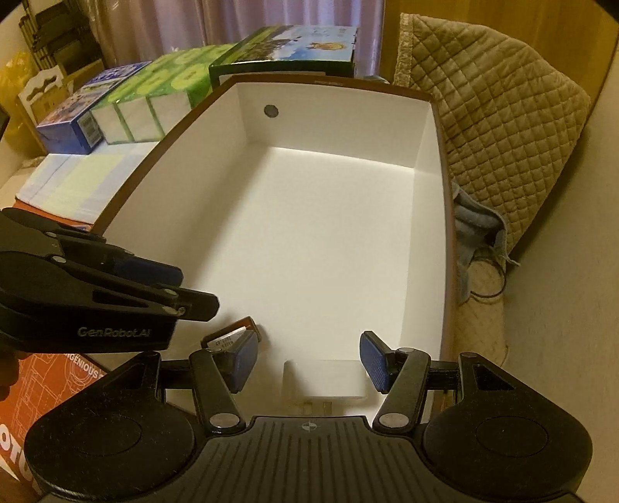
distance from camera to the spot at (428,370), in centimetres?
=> Approximately 8.2 centimetres
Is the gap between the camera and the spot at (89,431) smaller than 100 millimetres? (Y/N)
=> Y
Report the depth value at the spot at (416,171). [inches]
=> Approximately 13.5 inches
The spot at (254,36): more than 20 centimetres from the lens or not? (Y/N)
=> Y
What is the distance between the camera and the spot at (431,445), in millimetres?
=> Approximately 47 millimetres
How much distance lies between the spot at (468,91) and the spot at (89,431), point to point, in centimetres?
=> Approximately 59.9 centimetres
